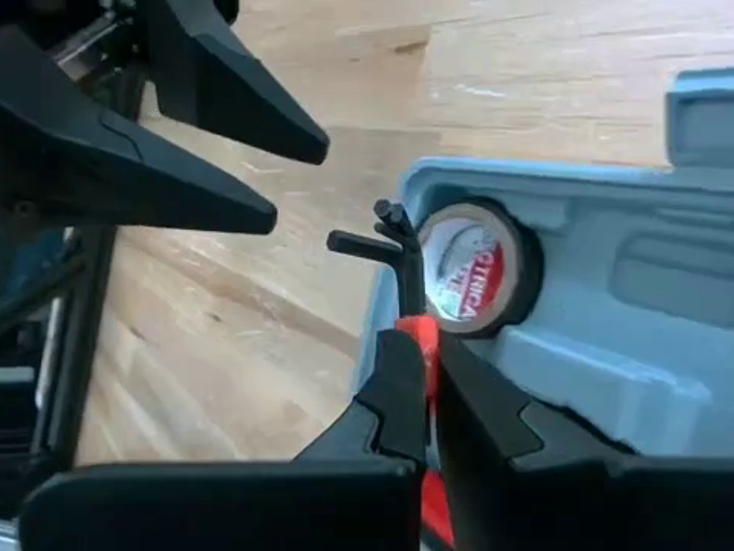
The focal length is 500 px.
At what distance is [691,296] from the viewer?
4.32 inches

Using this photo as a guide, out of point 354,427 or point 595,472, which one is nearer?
point 595,472

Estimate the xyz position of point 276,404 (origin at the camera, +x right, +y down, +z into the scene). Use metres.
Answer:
(-0.045, 0.065, 0.249)

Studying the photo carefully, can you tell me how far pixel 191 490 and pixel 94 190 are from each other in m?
0.13

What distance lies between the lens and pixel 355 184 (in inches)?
8.71

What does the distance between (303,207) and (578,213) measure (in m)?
0.15

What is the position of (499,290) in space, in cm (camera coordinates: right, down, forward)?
(3.8, 0.4, 14.2)

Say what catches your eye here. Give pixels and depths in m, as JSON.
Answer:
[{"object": "round tape", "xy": [473, 268], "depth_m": 0.153}]

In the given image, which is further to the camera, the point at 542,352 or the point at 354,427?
the point at 542,352

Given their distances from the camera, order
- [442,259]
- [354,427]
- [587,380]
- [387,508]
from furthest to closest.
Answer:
[442,259], [587,380], [354,427], [387,508]

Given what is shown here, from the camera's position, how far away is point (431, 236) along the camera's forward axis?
0.524ft

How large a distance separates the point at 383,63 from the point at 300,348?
0.442 ft

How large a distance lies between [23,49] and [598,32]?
0.512ft

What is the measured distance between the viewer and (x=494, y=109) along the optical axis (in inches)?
6.72

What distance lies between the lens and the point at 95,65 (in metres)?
0.16

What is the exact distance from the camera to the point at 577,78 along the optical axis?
0.490 ft

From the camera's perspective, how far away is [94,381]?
0.47 meters

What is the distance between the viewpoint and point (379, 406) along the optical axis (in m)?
0.07
